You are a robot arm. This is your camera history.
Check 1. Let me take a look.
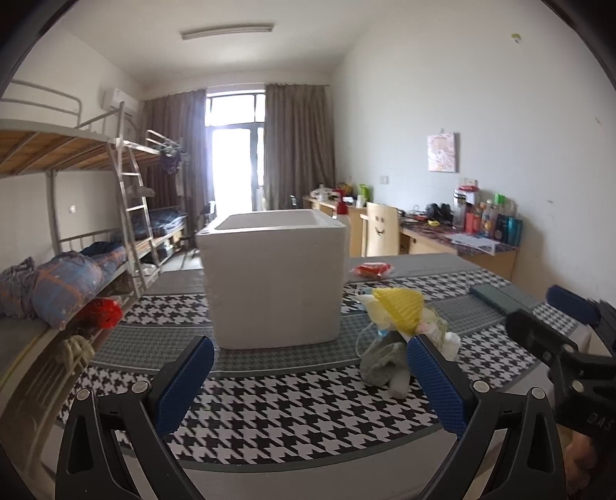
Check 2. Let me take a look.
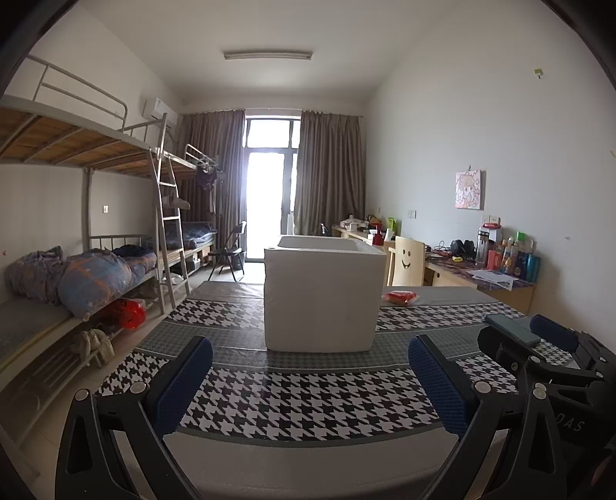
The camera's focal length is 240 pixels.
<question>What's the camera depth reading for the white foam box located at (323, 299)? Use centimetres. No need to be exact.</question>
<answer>Maybe 33 centimetres.</answer>
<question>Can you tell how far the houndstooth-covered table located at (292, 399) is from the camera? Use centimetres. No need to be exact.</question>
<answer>I'd estimate 25 centimetres.</answer>
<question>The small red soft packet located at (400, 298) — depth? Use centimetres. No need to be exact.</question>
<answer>56 centimetres, roughly.</answer>
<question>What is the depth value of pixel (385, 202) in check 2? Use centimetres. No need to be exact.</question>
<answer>Maybe 308 centimetres.</answer>
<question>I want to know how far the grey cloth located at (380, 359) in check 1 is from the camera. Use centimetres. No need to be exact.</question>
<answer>That's 24 centimetres.</answer>
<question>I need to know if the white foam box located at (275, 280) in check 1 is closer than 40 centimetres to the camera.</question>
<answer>Yes</answer>
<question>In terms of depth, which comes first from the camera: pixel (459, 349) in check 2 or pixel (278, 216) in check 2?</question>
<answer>Pixel (459, 349) in check 2 is closest.</answer>
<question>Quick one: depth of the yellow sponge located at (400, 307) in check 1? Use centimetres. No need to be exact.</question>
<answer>Roughly 27 centimetres from the viewpoint.</answer>
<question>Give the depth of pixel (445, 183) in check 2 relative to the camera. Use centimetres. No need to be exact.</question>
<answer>It's roughly 174 centimetres from the lens.</answer>
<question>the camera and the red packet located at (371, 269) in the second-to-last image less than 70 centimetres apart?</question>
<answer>Yes</answer>
